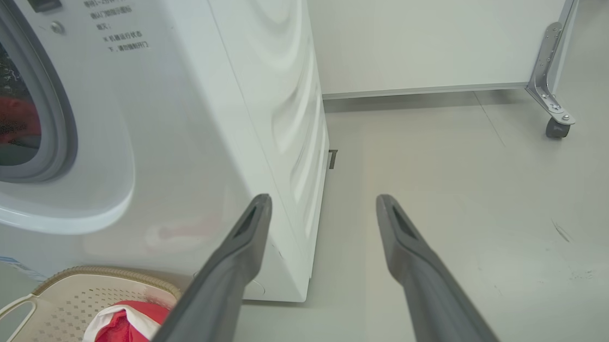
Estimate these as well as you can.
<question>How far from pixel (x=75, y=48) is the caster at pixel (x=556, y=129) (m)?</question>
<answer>0.944</answer>
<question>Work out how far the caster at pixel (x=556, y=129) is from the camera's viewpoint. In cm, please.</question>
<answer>66.3</answer>
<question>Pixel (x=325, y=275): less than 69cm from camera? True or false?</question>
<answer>true</answer>
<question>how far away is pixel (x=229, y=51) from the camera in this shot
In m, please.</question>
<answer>0.246</answer>
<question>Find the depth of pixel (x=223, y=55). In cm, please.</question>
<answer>23.5</answer>
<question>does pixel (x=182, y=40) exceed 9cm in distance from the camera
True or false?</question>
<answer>true</answer>
